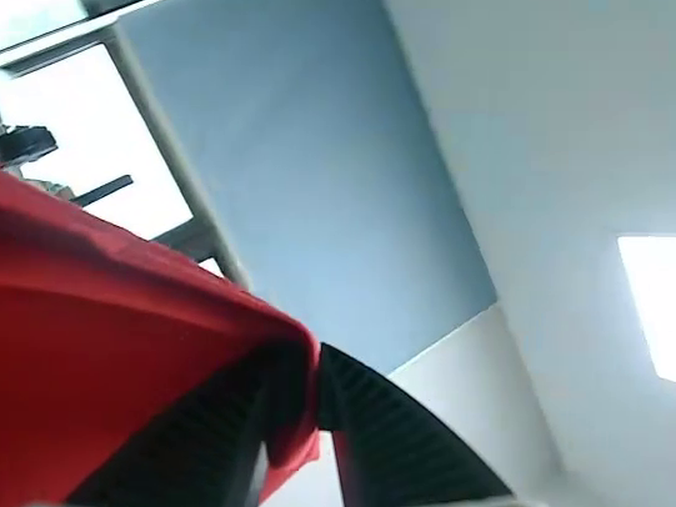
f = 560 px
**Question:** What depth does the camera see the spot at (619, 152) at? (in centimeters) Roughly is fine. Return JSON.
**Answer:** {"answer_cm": 140}

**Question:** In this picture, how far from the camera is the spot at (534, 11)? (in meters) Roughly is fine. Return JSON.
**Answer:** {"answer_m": 1.39}

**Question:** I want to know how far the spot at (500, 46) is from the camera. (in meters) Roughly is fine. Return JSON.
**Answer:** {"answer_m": 1.53}

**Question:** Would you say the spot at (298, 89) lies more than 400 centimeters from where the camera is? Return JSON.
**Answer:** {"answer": false}

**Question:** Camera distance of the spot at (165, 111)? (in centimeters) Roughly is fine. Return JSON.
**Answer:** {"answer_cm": 163}

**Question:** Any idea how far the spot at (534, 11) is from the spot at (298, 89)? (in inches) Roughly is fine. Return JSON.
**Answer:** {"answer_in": 28}

